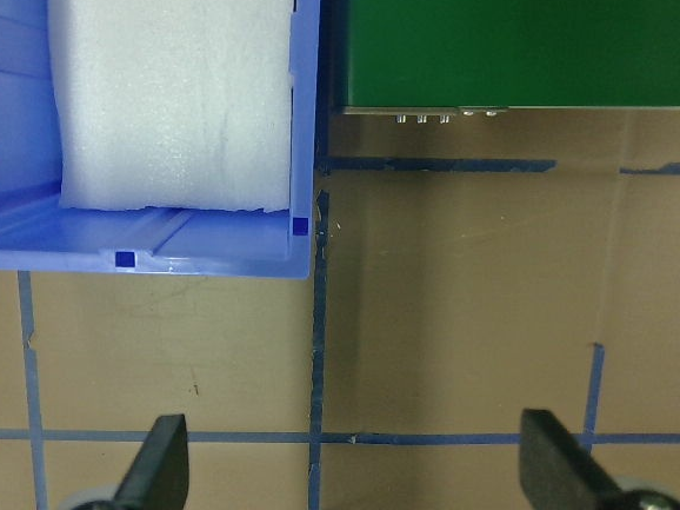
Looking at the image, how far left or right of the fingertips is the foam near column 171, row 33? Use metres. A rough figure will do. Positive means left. 0.11
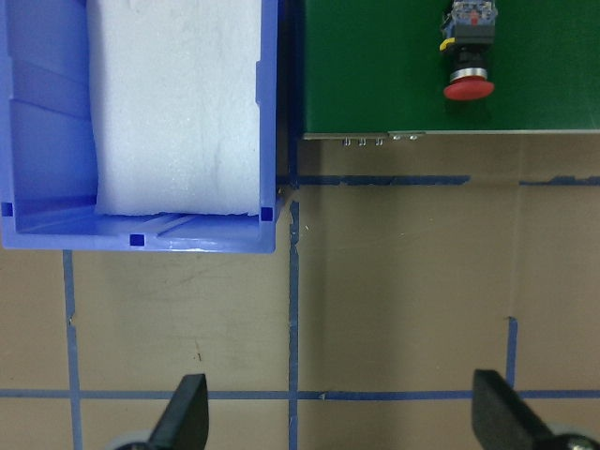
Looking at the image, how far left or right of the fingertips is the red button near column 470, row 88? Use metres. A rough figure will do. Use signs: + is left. -0.12
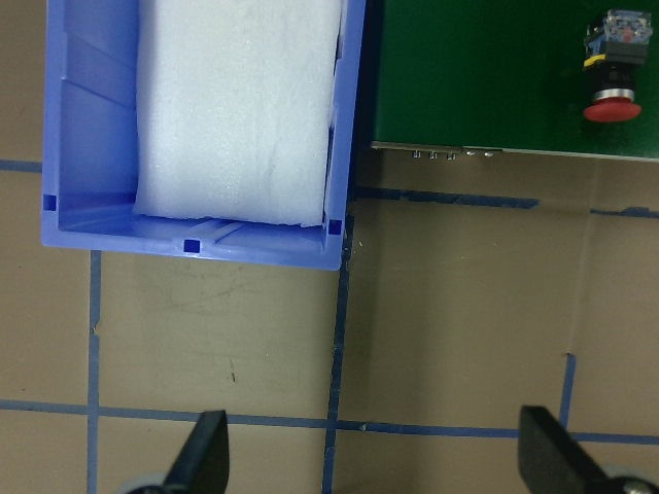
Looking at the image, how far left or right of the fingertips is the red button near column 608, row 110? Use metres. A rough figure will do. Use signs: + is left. -0.20
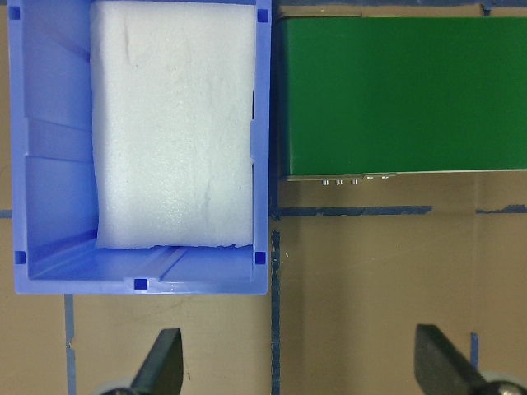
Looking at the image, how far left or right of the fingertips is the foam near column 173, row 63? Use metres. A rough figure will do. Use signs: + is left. 0.11
